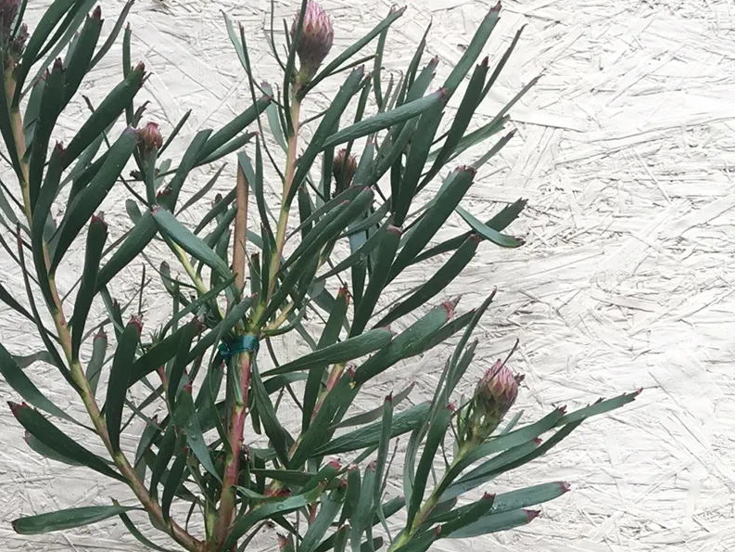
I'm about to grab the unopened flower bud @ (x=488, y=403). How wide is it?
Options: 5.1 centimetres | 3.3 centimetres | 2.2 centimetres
2.2 centimetres
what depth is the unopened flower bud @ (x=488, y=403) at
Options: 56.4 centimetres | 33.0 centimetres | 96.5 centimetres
96.5 centimetres
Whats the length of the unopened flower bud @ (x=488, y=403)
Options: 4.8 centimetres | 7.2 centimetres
4.8 centimetres
